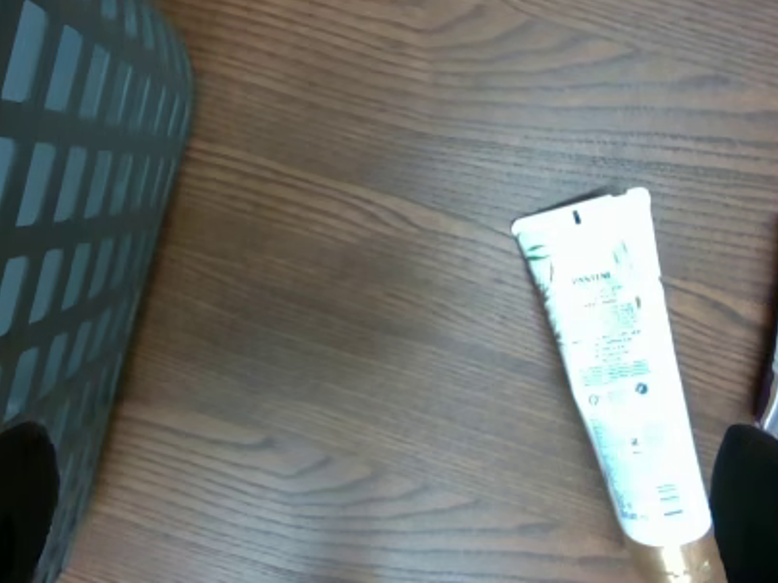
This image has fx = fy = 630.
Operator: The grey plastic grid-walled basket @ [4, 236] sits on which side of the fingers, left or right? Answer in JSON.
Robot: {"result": "left"}
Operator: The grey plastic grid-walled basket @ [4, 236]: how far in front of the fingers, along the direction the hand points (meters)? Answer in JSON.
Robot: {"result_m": 0.090}
